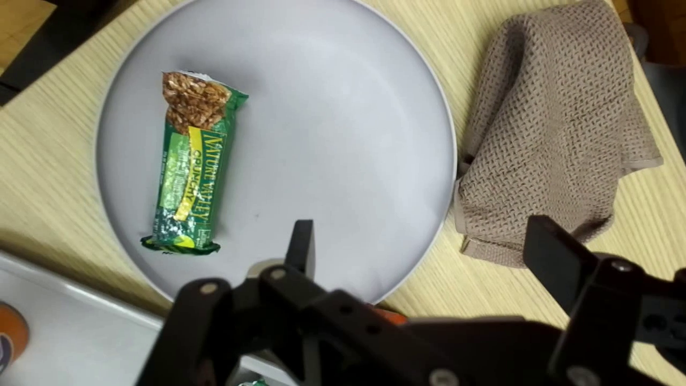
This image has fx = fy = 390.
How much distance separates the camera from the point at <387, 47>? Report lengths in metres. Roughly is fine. 0.29
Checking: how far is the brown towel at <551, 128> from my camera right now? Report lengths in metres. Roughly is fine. 0.28
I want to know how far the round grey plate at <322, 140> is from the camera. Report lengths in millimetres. 303
